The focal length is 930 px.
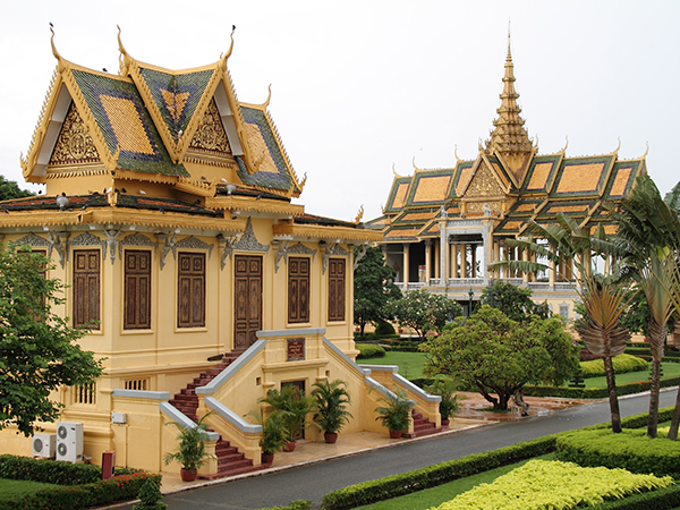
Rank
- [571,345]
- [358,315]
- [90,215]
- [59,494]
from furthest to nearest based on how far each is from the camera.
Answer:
[358,315], [571,345], [90,215], [59,494]

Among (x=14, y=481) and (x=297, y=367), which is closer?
(x=14, y=481)

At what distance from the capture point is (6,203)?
75.8 ft

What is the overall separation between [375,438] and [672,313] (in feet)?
26.0

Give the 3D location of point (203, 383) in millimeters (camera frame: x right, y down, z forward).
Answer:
(-3207, 3021, 21715)

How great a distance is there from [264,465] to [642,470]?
7.68 meters

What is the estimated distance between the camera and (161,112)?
24315 mm

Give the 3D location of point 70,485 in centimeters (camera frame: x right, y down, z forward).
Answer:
(-522, 447, 1791)

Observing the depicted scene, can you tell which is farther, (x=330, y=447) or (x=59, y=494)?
(x=330, y=447)

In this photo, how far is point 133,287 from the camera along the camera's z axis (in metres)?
20.9

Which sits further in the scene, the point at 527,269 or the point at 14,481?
the point at 527,269

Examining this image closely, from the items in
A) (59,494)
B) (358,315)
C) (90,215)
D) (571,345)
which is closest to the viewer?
(59,494)

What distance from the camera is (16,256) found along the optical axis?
1681 centimetres

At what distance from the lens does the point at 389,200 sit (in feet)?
249

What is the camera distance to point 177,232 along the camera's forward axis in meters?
21.5

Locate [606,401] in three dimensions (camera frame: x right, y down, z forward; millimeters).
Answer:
(9179, 5048, 31885)

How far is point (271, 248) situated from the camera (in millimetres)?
24567

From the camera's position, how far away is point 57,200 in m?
20.7

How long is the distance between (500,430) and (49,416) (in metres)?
13.1

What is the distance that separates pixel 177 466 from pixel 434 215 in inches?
2122

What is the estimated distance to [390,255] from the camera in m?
77.4

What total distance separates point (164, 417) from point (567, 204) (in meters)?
48.6

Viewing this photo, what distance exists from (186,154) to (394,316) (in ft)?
114
